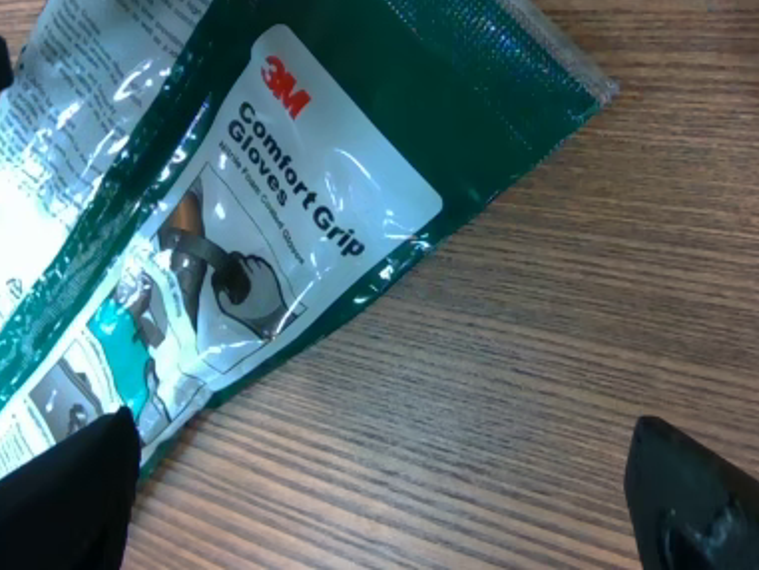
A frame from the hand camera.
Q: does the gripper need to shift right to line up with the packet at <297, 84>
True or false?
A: false
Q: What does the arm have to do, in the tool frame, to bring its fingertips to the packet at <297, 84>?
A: 2.1 cm to the left; 3.4 cm up; 8.3 cm forward
